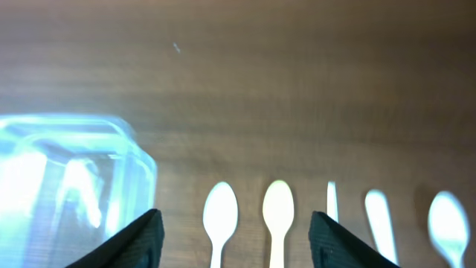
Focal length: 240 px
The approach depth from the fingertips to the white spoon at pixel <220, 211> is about 5.4 in.
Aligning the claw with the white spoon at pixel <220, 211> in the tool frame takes 0.7 in to the left and 4.7 in down.
